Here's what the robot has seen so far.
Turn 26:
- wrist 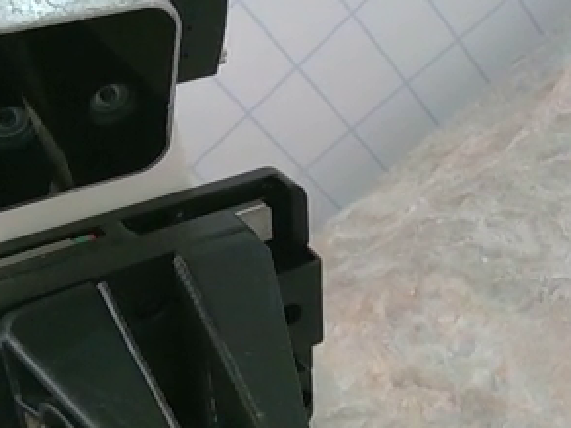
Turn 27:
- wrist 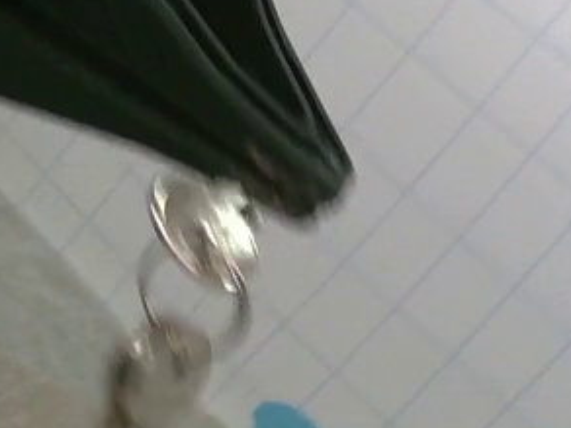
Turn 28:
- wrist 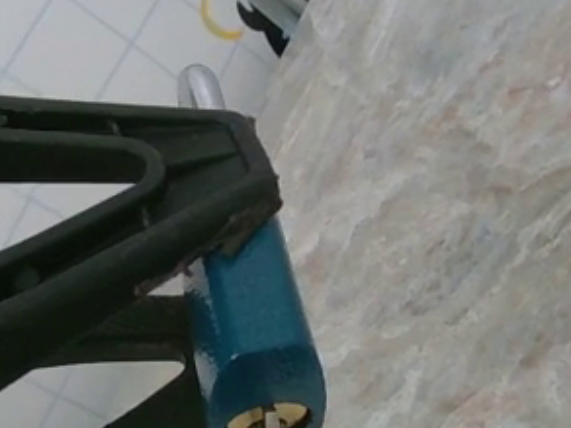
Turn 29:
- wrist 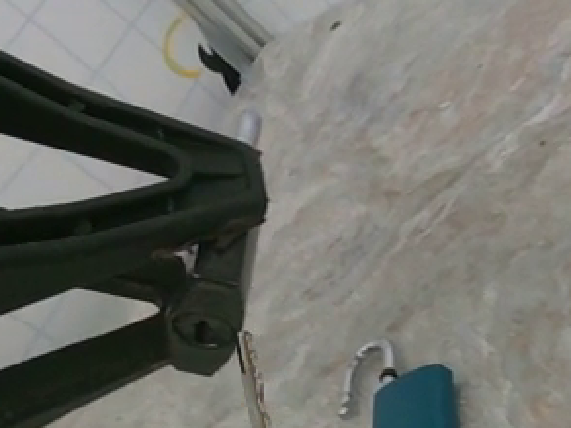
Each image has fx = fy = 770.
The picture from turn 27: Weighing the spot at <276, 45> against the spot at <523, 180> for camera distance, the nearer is the spot at <276, 45>.
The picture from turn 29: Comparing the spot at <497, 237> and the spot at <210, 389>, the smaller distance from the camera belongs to the spot at <497, 237>.
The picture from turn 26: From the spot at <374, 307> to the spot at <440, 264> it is 6.6 centimetres.
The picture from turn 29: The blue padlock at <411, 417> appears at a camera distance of 29.5 centimetres.
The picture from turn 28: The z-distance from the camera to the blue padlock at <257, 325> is 8.6 centimetres.
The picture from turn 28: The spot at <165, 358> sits 12.9 centimetres from the camera.
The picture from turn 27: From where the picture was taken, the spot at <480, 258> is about 65.6 centimetres away.
